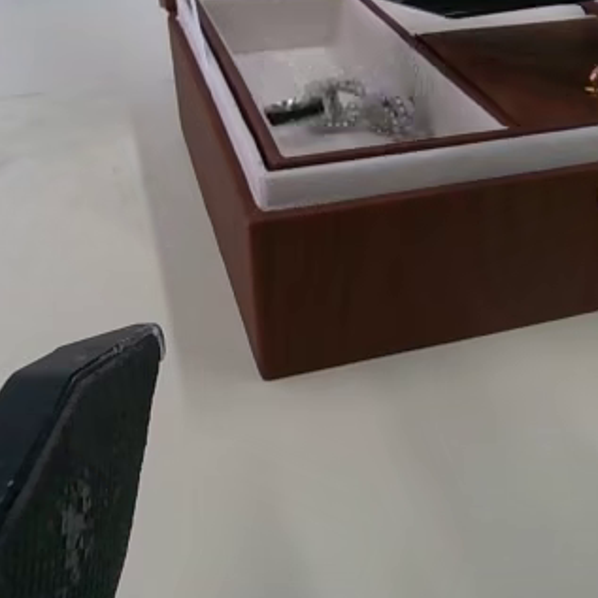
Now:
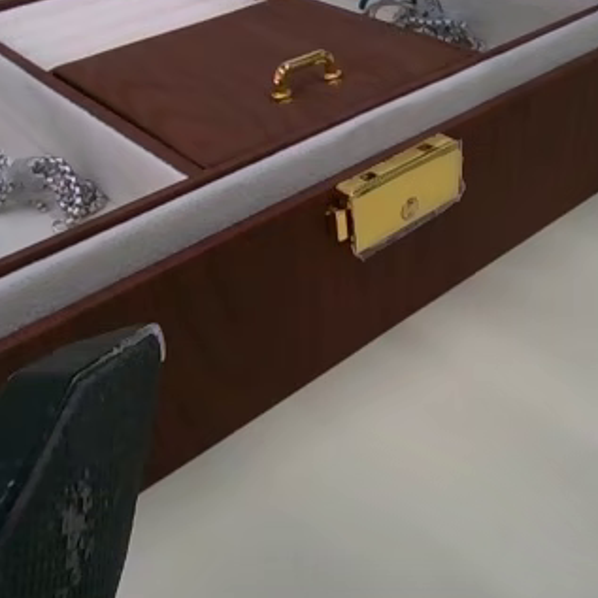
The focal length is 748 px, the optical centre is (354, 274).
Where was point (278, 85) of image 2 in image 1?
[592, 81]
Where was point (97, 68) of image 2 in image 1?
[452, 41]
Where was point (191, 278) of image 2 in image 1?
[488, 201]
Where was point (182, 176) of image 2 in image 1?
[501, 126]
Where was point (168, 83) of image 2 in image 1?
[504, 62]
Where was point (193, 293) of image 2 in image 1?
[485, 213]
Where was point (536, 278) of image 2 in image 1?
out of view
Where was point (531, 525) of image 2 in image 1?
out of view
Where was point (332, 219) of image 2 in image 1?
out of view
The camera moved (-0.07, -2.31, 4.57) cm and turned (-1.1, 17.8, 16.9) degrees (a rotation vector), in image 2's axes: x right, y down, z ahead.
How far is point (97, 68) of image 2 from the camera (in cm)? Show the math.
In image 1: (452, 41)
Lens distortion: small
With the camera's turn undone = (452, 41) rotated by (1.1, -17.8, -16.9) degrees = (144, 36)
Disparity in x = 144 - 97 = 47 px
Pixels from centre = 144 - 354 = -210 px
Depth = (focal length * move right - pixels from centre * move ahead) / disparity = (748 * (-0.07) - (-210) * 4.57) / 47 = (-52.36 - (-959.7)) / 47 = 907.34 / 47 = 19.3 cm
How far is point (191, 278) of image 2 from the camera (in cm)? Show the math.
In image 1: (488, 201)
Lens distortion: small
With the camera's turn undone = (488, 201) rotated by (1.1, -17.8, -16.9) degrees = (228, 185)
Disparity in y = 185 - 278 = -93 px
Pixels from centre = 185 - 274 = -89 px
Depth = (focal length * move down - pixels from centre * move ahead) / disparity = (748 * (-2.31) - (-89) * 4.57) / (-93) = (-1727.88 - (-406.73)) / (-93) = -1321.15 / (-93) = 14.2 cm
